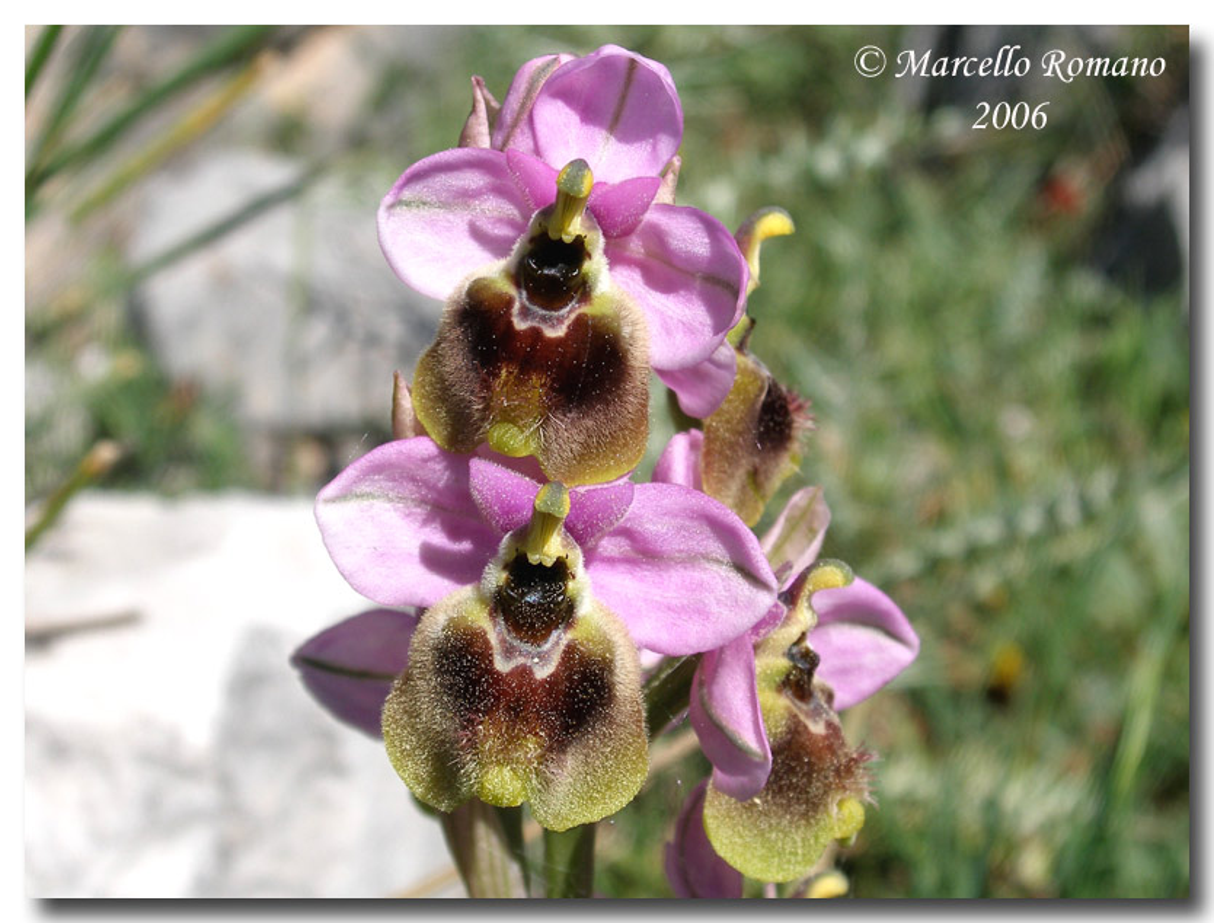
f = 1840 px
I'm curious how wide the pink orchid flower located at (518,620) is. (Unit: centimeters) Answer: About 2.4 cm, judging by the image.
